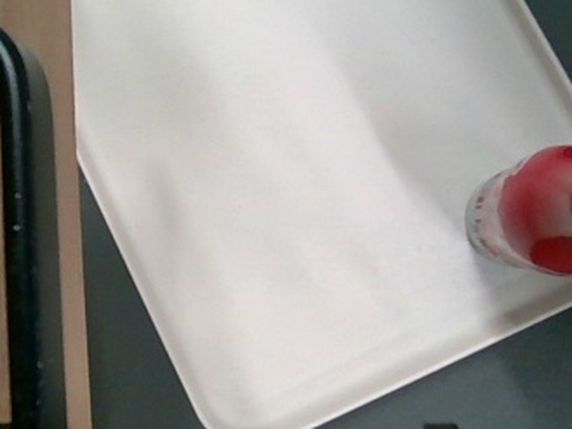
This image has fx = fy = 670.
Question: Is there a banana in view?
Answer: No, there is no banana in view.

Question: In this picture, how far from the camera is the spot at (35, 310) (inches)?
Answer: 5.0

Question: In this image, which is closer: the surface at (230, 323) or the surface at (520, 245)?
Answer: surface at (520, 245)

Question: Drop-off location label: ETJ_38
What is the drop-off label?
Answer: The drop-off label is ETJ_38.

Question: What distance is the surface at (99, 46) from the camera at (inches)?
Answer: 16.2

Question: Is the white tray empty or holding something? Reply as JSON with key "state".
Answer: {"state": "holding something"}

Question: Is the surface at (353, 198) at less than 28 inches from the camera?
Answer: Yes.

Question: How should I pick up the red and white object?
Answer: Grip it gently around its sides and lift it straight up.

